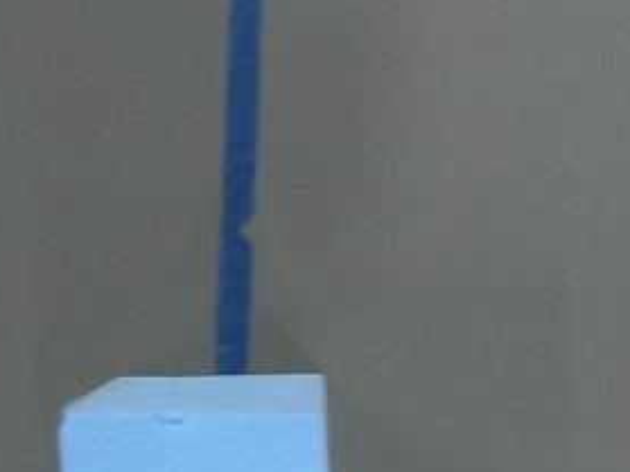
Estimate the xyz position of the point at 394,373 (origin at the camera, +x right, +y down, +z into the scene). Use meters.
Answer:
(0.023, 0.040, 0.309)

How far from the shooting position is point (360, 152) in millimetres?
309

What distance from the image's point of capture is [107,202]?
311 millimetres

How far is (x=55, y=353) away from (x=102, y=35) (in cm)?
9.6

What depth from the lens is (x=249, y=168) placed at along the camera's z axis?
31.0 cm

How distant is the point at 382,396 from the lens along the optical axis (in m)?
0.310

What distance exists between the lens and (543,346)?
308 millimetres

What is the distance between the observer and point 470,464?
30.9 centimetres

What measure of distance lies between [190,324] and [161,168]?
0.047 metres

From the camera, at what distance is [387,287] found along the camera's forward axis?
30.9cm

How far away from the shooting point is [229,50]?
1.014 feet

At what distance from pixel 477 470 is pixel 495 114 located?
104 mm

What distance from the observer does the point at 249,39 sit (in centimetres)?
30.9

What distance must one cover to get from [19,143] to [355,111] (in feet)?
0.334

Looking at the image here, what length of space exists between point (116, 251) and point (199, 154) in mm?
38

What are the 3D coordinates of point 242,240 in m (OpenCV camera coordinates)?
(-0.021, 0.001, 0.310)

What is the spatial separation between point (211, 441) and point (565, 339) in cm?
12.1

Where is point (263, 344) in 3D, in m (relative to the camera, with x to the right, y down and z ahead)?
(-0.015, 0.032, 0.310)
